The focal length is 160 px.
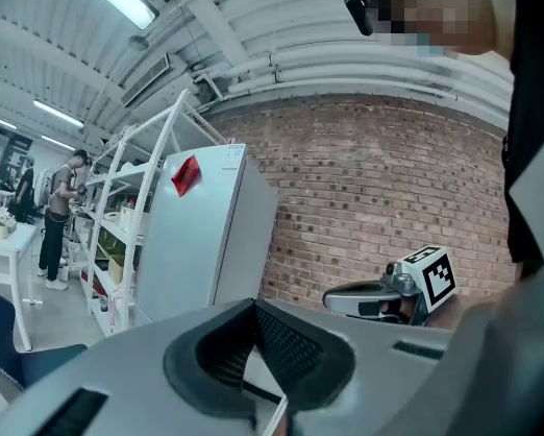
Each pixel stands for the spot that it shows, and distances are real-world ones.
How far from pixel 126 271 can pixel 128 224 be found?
270 mm

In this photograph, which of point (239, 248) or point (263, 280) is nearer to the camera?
point (239, 248)

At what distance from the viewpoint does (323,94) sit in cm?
121.5

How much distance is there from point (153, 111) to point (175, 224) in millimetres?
2130

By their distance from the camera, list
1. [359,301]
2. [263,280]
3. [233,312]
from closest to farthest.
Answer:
1. [233,312]
2. [359,301]
3. [263,280]

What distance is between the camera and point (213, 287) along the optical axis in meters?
0.507

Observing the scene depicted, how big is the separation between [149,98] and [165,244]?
6.764 feet

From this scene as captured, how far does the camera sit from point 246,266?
2.435 feet

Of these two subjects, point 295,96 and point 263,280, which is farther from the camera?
point 295,96

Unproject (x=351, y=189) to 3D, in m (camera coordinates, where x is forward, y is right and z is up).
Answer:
(0.994, 0.526, 0.189)

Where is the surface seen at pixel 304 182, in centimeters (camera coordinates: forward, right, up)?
(110.6, 23.5, 25.4)

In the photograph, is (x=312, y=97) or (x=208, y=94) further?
(x=208, y=94)

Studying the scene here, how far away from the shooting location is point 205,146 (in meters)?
1.196

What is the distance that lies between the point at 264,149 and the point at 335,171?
1.971 feet

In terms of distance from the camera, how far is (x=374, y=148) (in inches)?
39.00

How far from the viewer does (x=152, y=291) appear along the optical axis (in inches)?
22.40

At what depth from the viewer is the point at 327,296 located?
21.0cm

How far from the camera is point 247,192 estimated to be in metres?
0.658

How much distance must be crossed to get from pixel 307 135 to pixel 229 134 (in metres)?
0.783

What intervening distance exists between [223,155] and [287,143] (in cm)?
79.7

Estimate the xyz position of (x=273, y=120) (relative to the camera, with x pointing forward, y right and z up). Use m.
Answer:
(1.313, 0.032, 0.886)

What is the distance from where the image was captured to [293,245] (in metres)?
1.038

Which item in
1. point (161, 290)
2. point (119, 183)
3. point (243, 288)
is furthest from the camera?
point (119, 183)
